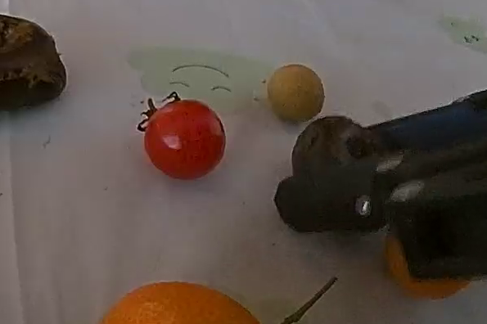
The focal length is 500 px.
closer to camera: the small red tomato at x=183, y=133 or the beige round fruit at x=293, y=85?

the small red tomato

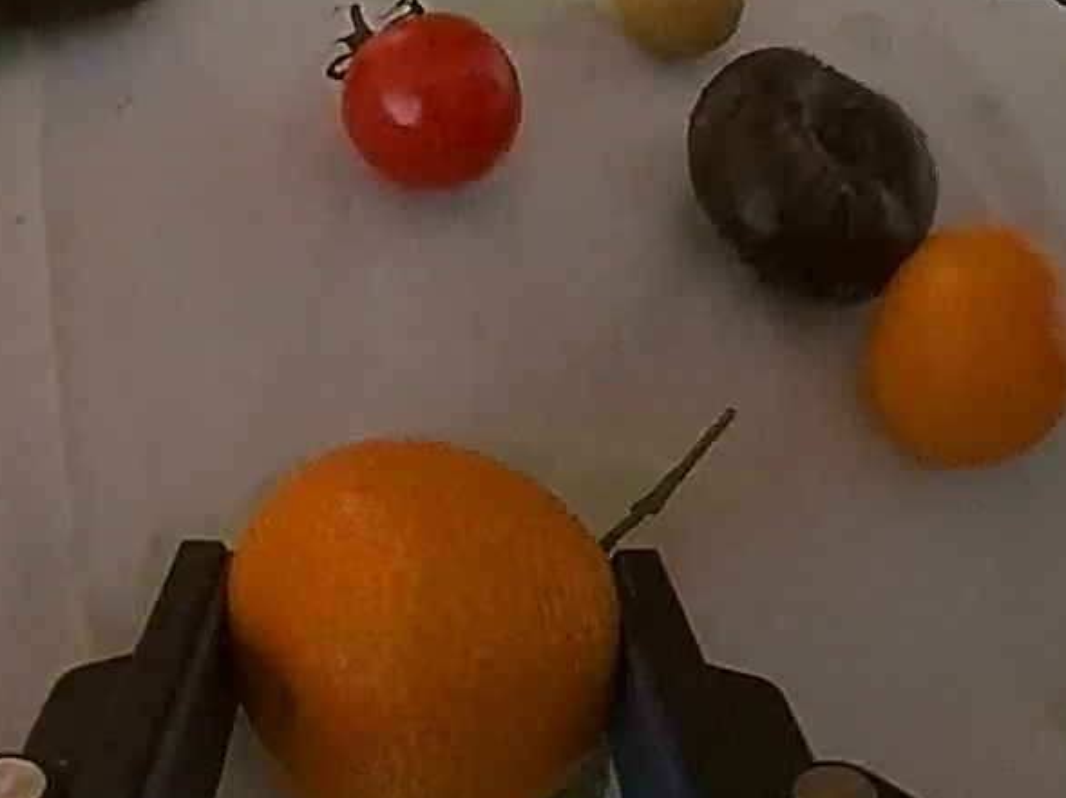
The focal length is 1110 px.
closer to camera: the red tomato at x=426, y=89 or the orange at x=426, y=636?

the orange

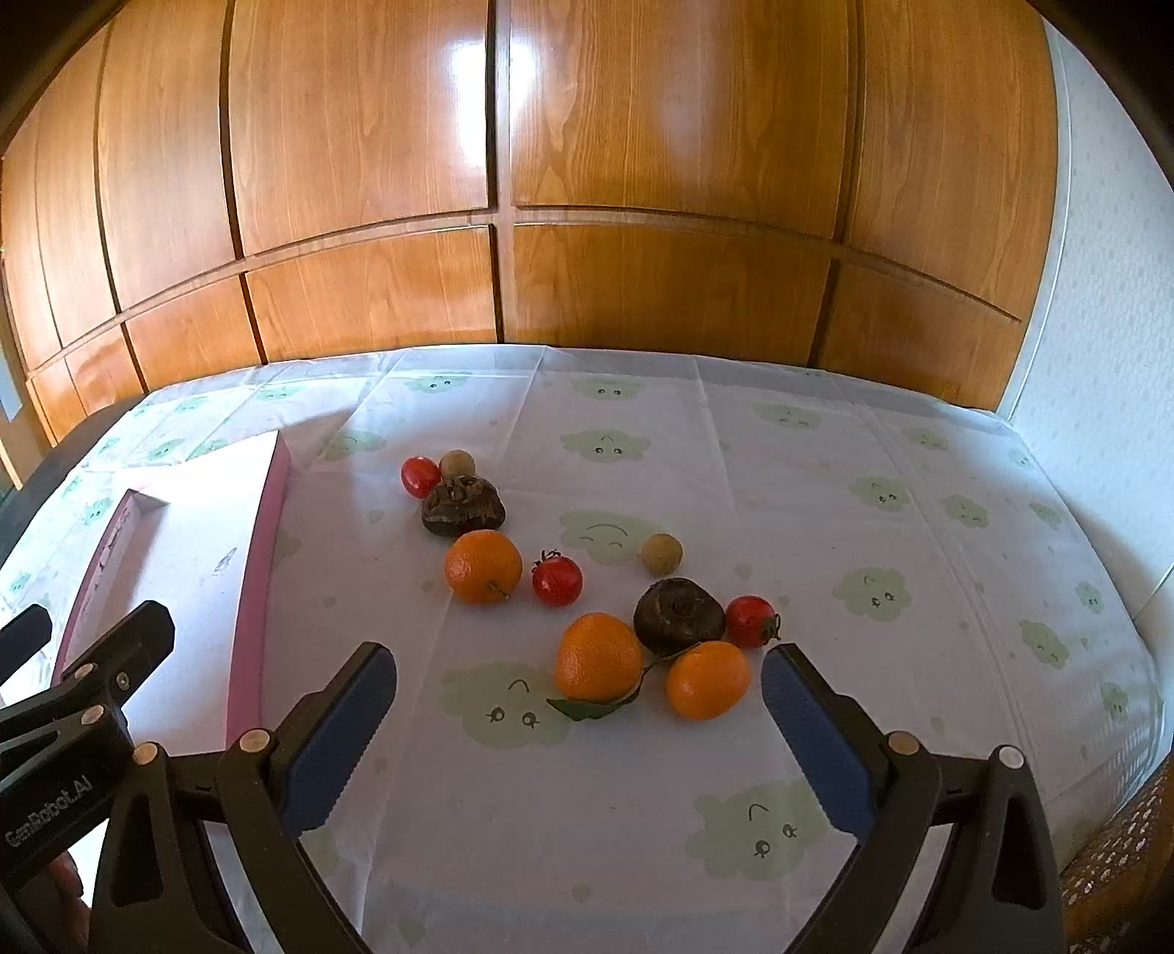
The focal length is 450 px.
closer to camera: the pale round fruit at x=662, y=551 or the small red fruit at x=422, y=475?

the pale round fruit

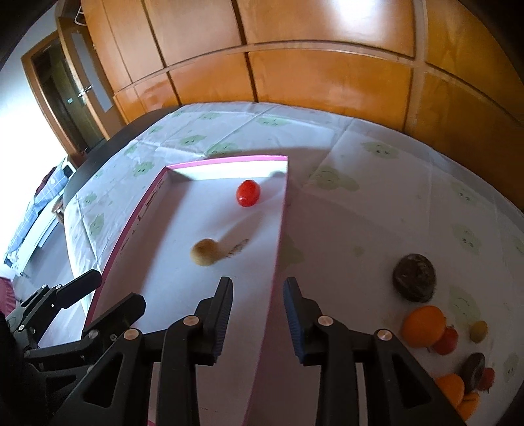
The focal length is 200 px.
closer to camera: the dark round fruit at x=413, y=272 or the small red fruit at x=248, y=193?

the dark round fruit

